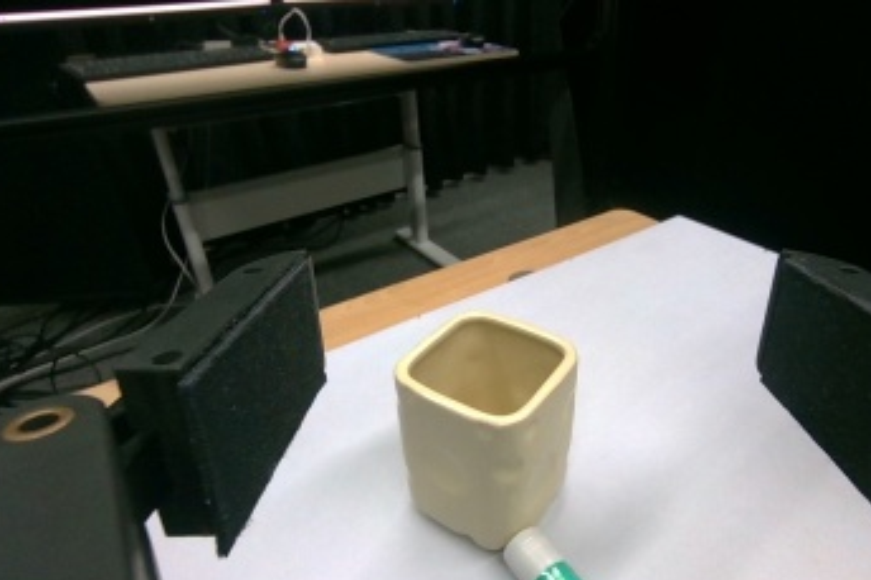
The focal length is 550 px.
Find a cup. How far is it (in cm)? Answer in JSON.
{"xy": [487, 426], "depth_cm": 26.1}
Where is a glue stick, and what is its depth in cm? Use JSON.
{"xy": [550, 576], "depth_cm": 28.0}
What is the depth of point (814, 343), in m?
0.092
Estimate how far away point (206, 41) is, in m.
1.483
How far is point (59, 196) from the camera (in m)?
1.492
